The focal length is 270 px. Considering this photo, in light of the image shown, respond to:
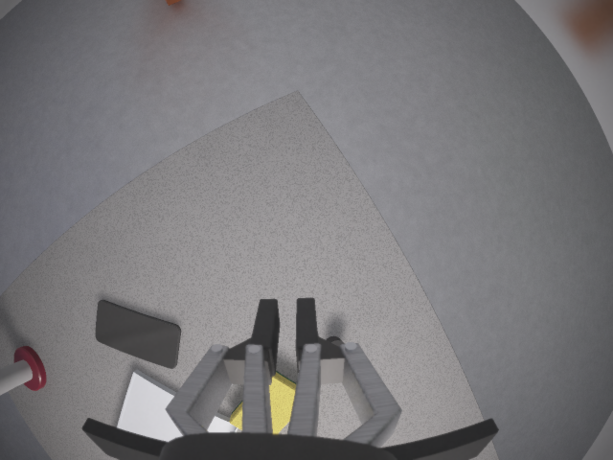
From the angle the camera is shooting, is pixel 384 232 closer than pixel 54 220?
Yes

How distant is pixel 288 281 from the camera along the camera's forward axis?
38.4cm

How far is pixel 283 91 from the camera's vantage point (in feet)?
4.22

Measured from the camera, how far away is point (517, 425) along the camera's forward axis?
1.25 m

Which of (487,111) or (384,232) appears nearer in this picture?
(384,232)

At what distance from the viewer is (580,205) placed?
1578 millimetres

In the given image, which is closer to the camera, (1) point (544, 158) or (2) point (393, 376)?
(2) point (393, 376)

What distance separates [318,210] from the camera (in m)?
0.40

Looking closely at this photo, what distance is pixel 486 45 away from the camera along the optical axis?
162.3cm

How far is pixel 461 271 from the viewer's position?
4.259ft

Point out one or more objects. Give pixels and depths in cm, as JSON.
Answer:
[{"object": "tray", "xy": [151, 412], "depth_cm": 32.3}, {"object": "phone", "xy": [138, 334], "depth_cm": 33.5}]

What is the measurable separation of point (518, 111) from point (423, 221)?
141.8 centimetres

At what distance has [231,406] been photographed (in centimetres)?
34.7

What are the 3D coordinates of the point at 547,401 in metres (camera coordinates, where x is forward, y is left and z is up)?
(1.307, -1.989, -1.411)

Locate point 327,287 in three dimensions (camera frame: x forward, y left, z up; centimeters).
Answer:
(39.0, -3.0, -8.4)

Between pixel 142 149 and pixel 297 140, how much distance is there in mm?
1124

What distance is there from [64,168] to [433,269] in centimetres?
206.9

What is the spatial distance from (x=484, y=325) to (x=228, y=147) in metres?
1.60
